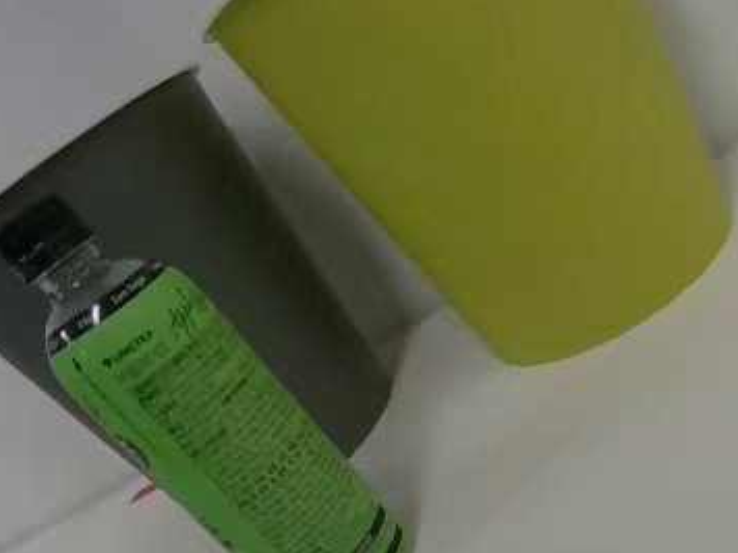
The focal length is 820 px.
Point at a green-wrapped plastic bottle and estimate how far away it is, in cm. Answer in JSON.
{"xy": [229, 442], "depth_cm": 31.1}
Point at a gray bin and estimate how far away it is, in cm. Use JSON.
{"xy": [208, 257], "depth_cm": 43.6}
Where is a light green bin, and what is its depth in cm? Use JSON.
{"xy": [486, 69], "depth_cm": 34.7}
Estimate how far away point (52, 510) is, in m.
0.809
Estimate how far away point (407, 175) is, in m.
0.381
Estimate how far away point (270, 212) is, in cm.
48.3
